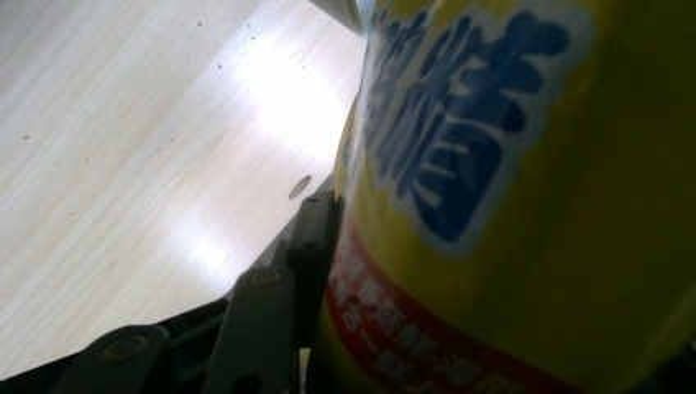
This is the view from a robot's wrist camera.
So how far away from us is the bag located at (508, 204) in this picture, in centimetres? 5 centimetres or so.
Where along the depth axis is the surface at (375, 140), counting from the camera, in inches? Around 3 inches.
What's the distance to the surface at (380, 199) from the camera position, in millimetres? Estimated at 64 millimetres.
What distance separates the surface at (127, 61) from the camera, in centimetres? Roughly 19 centimetres.
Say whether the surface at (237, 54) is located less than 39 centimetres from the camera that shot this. yes
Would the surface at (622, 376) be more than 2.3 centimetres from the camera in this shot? yes
